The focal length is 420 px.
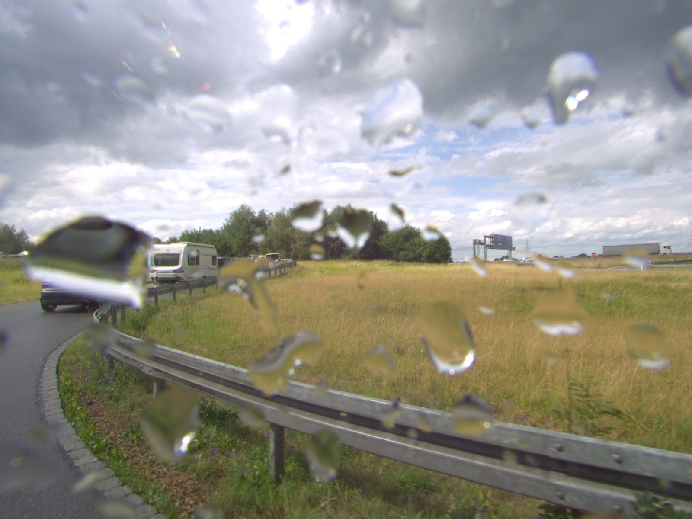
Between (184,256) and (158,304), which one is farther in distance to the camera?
(184,256)

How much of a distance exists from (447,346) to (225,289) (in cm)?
1485

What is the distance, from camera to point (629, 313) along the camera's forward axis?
16.9 m

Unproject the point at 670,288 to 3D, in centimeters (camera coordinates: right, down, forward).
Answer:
(1794, 155, 2290)

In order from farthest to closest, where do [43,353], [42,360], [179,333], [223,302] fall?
1. [223,302]
2. [179,333]
3. [43,353]
4. [42,360]

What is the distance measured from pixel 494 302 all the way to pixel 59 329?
55.4 ft

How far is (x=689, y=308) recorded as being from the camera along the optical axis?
17567 millimetres

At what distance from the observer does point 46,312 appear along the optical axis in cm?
1388

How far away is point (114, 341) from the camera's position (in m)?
5.39

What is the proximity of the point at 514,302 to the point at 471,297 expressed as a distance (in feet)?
6.67

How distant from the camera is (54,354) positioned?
7.77m

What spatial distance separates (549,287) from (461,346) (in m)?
18.3

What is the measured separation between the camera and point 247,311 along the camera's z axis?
45.9 feet

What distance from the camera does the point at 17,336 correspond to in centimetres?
951

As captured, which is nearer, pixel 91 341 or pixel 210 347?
pixel 91 341

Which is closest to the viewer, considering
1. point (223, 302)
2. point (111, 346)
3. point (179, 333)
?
point (111, 346)

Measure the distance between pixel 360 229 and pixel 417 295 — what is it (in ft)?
186

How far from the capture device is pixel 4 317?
13213mm

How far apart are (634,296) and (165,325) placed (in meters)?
21.3

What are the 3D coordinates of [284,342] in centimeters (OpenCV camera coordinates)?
(-121, 158, 844)

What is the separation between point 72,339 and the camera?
30.3ft

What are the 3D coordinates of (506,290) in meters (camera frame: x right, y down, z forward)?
(9.04, 1.68, 23.54)
